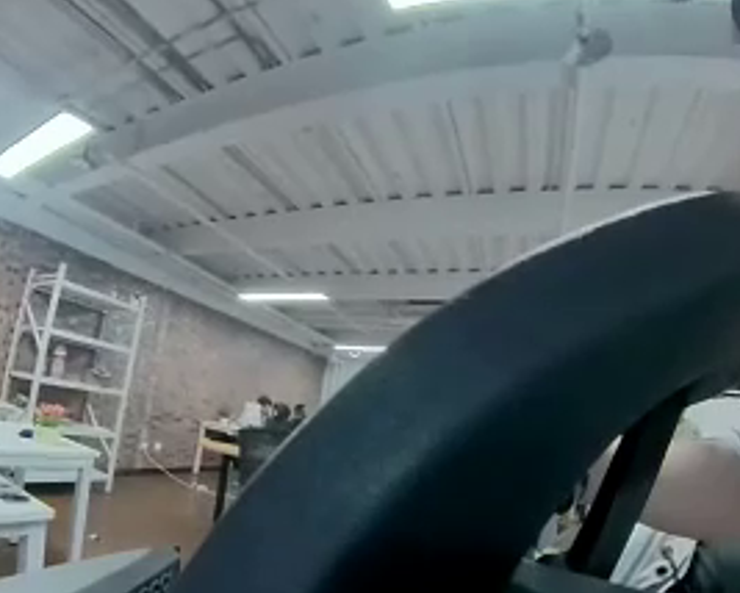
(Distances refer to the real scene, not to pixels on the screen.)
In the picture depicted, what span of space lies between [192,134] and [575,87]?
2062 mm

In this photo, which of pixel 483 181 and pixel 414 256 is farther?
pixel 414 256

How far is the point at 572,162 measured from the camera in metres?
2.267

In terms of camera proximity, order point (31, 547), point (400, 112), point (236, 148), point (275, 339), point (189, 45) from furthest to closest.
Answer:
point (275, 339), point (236, 148), point (400, 112), point (189, 45), point (31, 547)

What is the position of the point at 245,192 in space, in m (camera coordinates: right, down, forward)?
(-1.099, -0.962, 3.655)

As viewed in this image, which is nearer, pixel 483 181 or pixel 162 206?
pixel 483 181

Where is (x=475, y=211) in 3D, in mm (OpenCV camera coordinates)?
(839, -676, 3370)

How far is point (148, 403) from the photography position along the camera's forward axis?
4.364 metres

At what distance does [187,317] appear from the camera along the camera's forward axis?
5.086 m

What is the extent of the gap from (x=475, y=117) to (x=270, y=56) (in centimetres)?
125.4

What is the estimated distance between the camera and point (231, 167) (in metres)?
3.277

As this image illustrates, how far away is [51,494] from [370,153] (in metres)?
3.758

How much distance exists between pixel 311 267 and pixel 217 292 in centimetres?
130.7

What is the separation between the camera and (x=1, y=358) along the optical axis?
2750 mm

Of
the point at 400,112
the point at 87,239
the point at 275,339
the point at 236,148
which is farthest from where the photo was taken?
the point at 275,339

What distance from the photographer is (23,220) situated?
3006 millimetres

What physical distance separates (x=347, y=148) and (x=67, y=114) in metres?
1.813

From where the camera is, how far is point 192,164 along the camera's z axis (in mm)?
3243

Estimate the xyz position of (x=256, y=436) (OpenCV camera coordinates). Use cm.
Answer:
(-67.7, 84.6, 236.1)

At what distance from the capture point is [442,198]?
347.8cm

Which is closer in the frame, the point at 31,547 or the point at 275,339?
the point at 31,547

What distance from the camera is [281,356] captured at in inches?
254.87

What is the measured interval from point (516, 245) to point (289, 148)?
7.854 feet
